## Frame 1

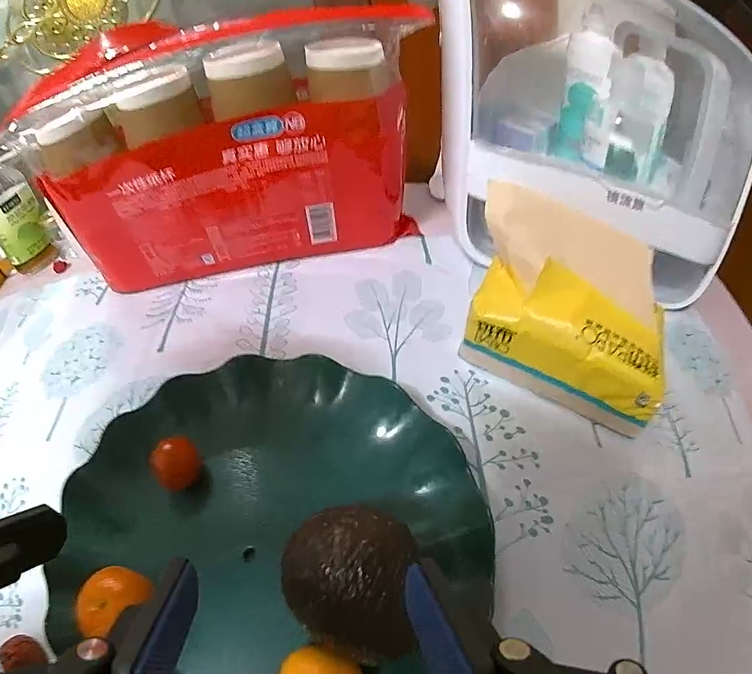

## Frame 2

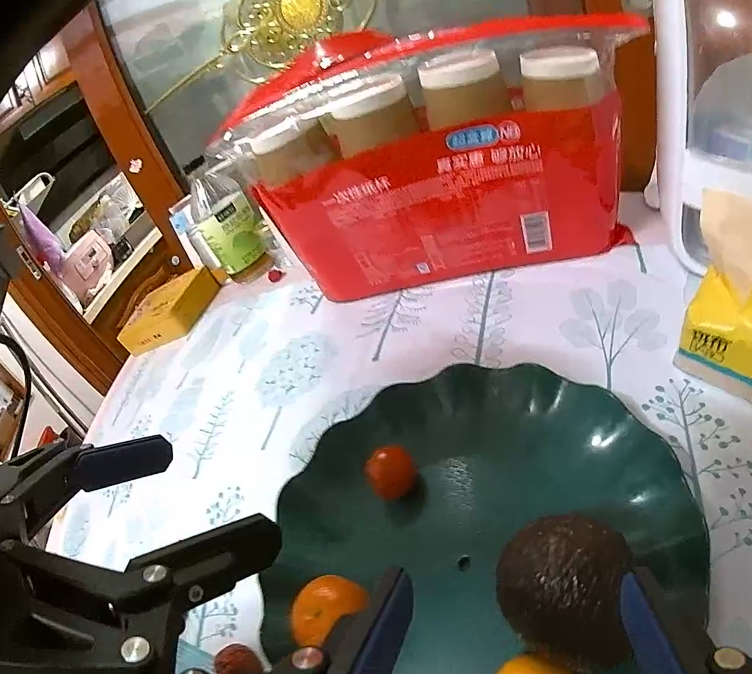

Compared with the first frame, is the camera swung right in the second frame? no
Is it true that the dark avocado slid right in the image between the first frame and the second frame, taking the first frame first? yes
